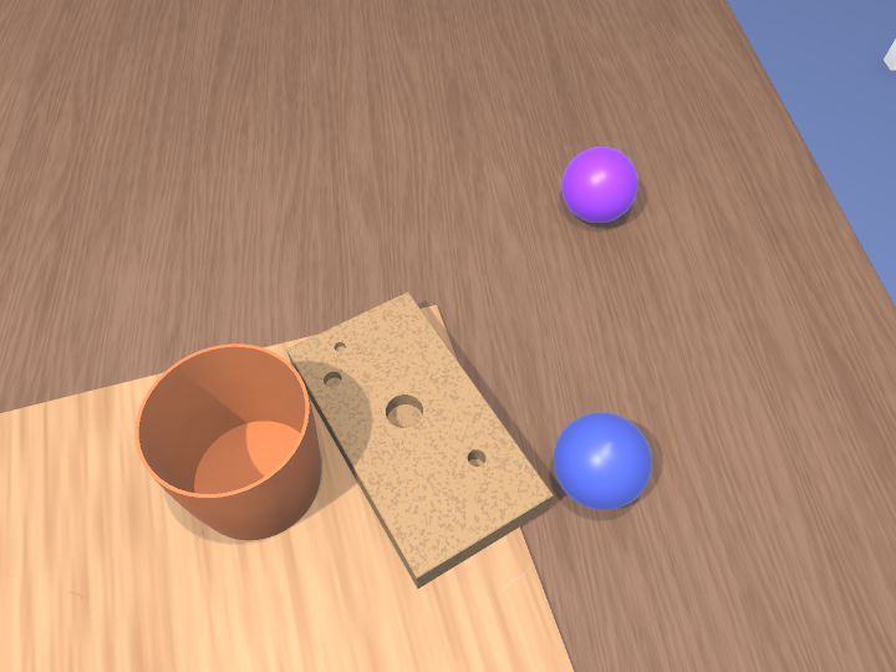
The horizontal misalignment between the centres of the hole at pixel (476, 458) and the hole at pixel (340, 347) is 3 inches.
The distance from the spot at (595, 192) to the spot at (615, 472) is 6 inches.
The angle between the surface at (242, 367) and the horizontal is 88°.
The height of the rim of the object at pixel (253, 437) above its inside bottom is 2 inches.
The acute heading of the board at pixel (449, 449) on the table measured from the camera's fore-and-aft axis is 32°.
